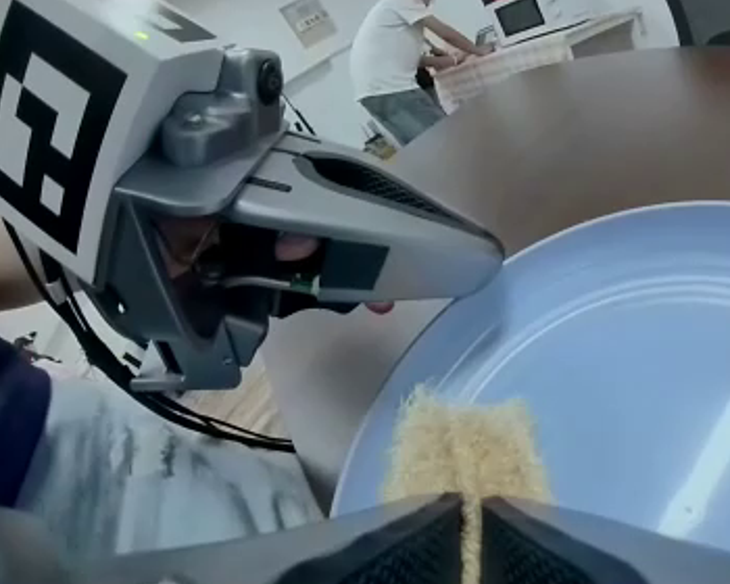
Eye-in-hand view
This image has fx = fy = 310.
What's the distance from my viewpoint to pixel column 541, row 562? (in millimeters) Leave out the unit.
55
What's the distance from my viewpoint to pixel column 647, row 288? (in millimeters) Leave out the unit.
108
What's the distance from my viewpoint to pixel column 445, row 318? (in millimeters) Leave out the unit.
146
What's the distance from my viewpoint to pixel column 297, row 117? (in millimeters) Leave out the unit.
3617
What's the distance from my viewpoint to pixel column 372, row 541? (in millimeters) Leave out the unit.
67
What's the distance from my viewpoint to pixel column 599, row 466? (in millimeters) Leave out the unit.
82
